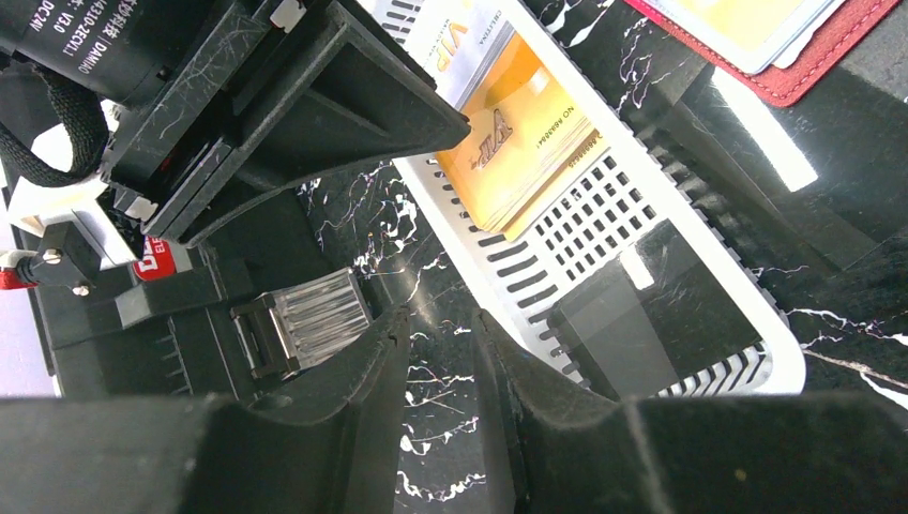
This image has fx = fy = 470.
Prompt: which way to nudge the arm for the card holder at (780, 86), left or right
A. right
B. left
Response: A

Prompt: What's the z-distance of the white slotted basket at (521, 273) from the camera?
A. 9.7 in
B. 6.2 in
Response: A

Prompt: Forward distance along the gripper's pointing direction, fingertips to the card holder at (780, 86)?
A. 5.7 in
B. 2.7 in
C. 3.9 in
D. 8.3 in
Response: B

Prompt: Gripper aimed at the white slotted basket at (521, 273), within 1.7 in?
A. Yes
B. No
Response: B

